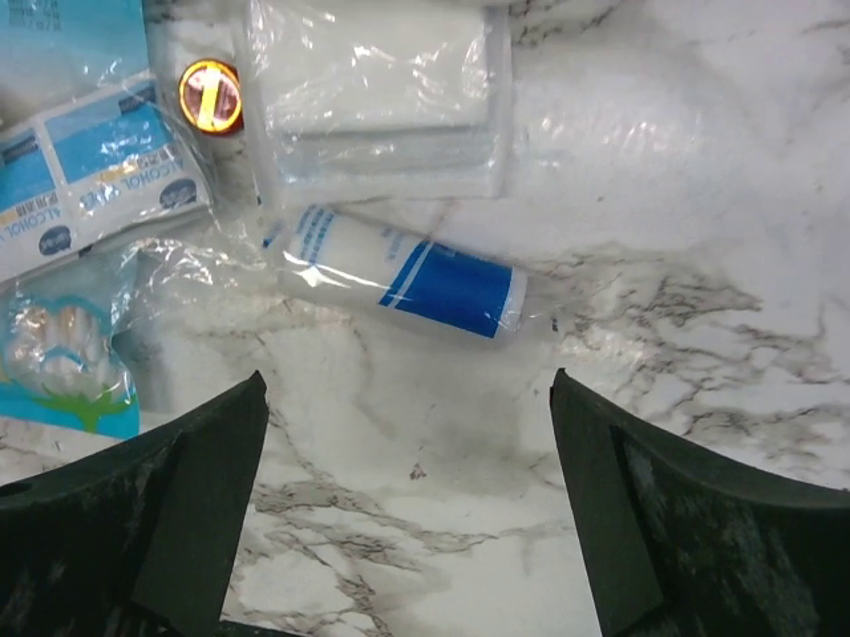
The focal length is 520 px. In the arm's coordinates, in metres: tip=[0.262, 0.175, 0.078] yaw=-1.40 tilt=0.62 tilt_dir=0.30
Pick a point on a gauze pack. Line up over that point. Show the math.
Gauze pack: pixel (379, 93)
Where the gripper would land: (428, 330)
Offset right in the picture: about -0.013 m
Offset up in the picture: about 0.087 m
Picture right, in the arm's axes = (cos(yaw), sin(yaw)) = (cos(-1.40), sin(-1.40)) = (0.170, -0.985)
Picture up, in the arm's axes = (-sin(yaw), cos(yaw)) = (0.985, 0.170)
Move = offset right * picture right + offset up * picture up = -0.013 * (0.170, -0.985) + 0.087 * (0.985, 0.170) = (0.083, 0.028) m
Target = tip + move = (0.262, 0.175) + (0.083, 0.028) = (0.345, 0.203) m
Length of the move = sqrt(0.083^2 + 0.028^2) = 0.088 m
Already lined up (within 0.02 m)? 0.088 >= 0.02, so no
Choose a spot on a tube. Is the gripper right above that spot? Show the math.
Tube: pixel (400, 272)
Where the gripper would land: (428, 330)
Offset right in the picture: about -0.009 m
Offset up in the picture: about 0.027 m
Picture right, in the arm's axes = (cos(yaw), sin(yaw)) = (cos(-1.40), sin(-1.40)) = (0.170, -0.985)
Picture up, in the arm's axes = (-sin(yaw), cos(yaw)) = (0.985, 0.170)
Move = offset right * picture right + offset up * picture up = -0.009 * (0.170, -0.985) + 0.027 * (0.985, 0.170) = (0.025, 0.013) m
Target = tip + move = (0.262, 0.175) + (0.025, 0.013) = (0.287, 0.188) m
Length of the move = sqrt(0.025^2 + 0.013^2) = 0.028 m
Lined up (within 0.02 m)? 0.028 >= 0.02, so no
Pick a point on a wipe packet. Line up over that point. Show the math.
Wipe packet: pixel (93, 165)
Where the gripper would land: (428, 330)
Offset right in the picture: about -0.118 m
Offset up in the picture: about 0.066 m
Picture right, in the arm's axes = (cos(yaw), sin(yaw)) = (cos(-1.40), sin(-1.40)) = (0.170, -0.985)
Picture up, in the arm's axes = (-sin(yaw), cos(yaw)) = (0.985, 0.170)
Move = offset right * picture right + offset up * picture up = -0.118 * (0.170, -0.985) + 0.066 * (0.985, 0.170) = (0.045, 0.127) m
Target = tip + move = (0.262, 0.175) + (0.045, 0.127) = (0.307, 0.302) m
Length of the move = sqrt(0.045^2 + 0.127^2) = 0.135 m
Already lined up (within 0.02 m)? 0.135 >= 0.02, so no
